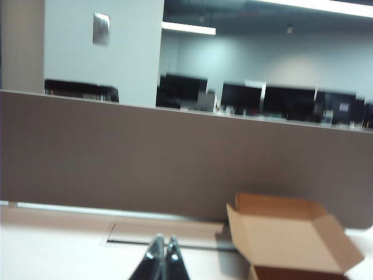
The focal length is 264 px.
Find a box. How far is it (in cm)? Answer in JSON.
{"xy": [291, 236], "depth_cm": 65.5}
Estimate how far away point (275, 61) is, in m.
5.186
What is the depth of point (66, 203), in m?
0.801
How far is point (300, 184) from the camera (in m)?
0.790
